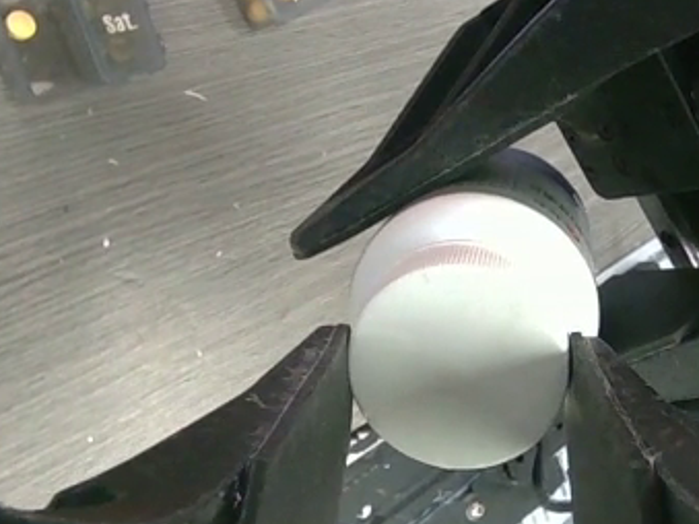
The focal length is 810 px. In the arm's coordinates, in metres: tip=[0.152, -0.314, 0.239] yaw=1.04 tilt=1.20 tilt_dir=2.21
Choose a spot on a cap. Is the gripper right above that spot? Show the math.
Cap: at (471, 293)
Where the gripper would land: (452, 349)
Gap right in the image ≈ -0.009 m (measured parallel to the ground, though from here the point appears right of the landing spot)
Gap up in the image ≈ 0.009 m
Image right, in the arm's axes = (cos(yaw), sin(yaw)) = (cos(1.04), sin(1.04)) = (0.506, 0.862)
Image up, in the arm's axes = (-sin(yaw), cos(yaw)) = (-0.862, 0.506)
Move = gap right × image right + gap up × image up = -0.009 × (0.506, 0.862) + 0.009 × (-0.862, 0.506) = (-0.012, -0.003) m
Target = tip + move = (0.152, -0.314) + (-0.012, -0.003) = (0.140, -0.317) m
Distance to move = √((-0.012)² + (-0.003)²) = 0.012 m
Lined up (within 0.02 m)? 0.012 < 0.02, so yes
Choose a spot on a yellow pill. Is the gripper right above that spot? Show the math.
Yellow pill: at (21, 25)
Where the gripper would land: (452, 349)
Gap right in the image ≈ -0.019 m
Gap up in the image ≈ 0.123 m
Image right, in the arm's axes = (cos(yaw), sin(yaw)) = (cos(1.04), sin(1.04)) = (0.506, 0.862)
Image up, in the arm's axes = (-sin(yaw), cos(yaw)) = (-0.862, 0.506)
Move = gap right × image right + gap up × image up = -0.019 × (0.506, 0.862) + 0.123 × (-0.862, 0.506) = (-0.116, 0.046) m
Target = tip + move = (0.152, -0.314) + (-0.116, 0.046) = (0.036, -0.268) m
Distance to move = √((-0.116)² + 0.046²) = 0.125 m
Lined up (within 0.02 m)? 0.125 ≥ 0.02, so no
